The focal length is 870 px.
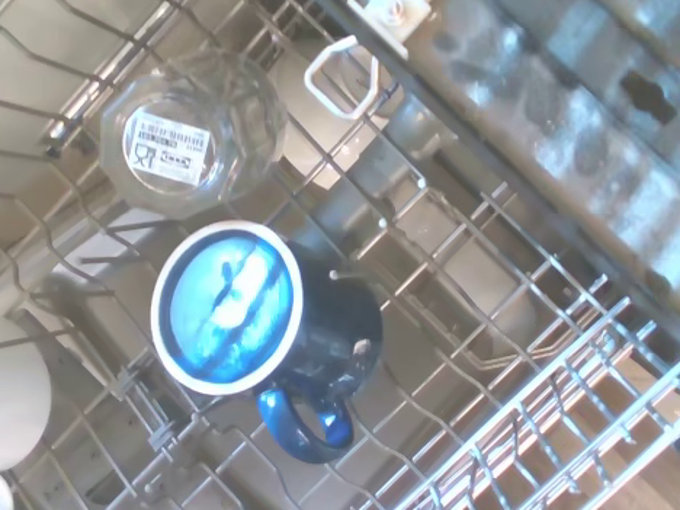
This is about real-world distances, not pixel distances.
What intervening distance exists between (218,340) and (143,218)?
17.1cm

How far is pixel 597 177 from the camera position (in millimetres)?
285

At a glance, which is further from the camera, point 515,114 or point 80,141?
point 80,141

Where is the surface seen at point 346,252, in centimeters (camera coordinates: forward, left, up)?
(52.2, -0.4, 0.2)

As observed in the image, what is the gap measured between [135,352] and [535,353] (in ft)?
0.817

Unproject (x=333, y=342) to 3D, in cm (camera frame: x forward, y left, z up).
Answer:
(43.2, 0.3, -4.3)

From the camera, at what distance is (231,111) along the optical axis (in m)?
0.430

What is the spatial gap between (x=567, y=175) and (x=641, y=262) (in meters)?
0.037

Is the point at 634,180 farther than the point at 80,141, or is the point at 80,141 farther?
the point at 80,141

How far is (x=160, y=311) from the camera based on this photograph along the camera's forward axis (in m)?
0.431

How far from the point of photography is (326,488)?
21.00 inches

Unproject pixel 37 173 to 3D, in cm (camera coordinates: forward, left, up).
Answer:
(56.8, 19.3, 5.2)

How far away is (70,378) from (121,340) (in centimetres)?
4.1

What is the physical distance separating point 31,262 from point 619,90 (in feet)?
1.360

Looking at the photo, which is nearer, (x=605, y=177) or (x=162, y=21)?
(x=605, y=177)

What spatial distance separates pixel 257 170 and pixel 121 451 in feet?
0.719

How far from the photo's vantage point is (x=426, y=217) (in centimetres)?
51.4

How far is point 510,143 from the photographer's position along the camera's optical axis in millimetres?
293

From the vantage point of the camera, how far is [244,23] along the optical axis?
54.1 cm

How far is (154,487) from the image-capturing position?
548mm

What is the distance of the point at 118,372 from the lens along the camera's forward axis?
1.827ft
